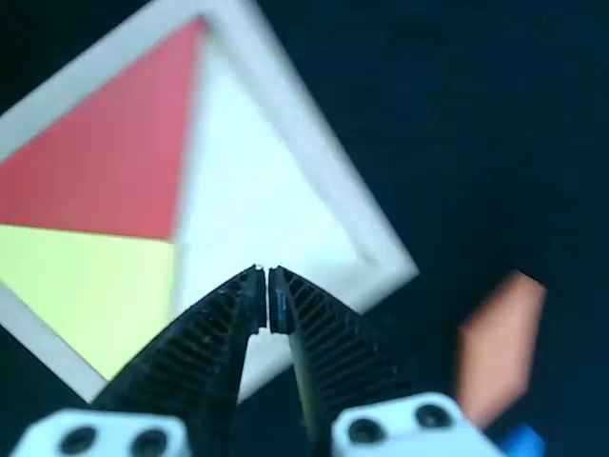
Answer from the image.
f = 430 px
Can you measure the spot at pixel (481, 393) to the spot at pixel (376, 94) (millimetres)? around 135mm
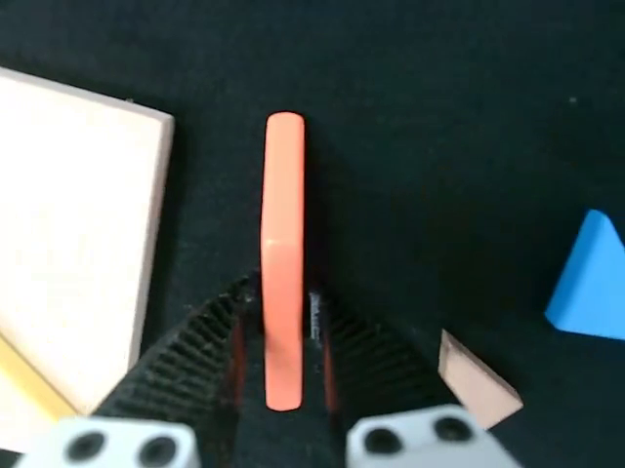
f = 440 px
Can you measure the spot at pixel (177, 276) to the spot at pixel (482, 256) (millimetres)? around 88mm
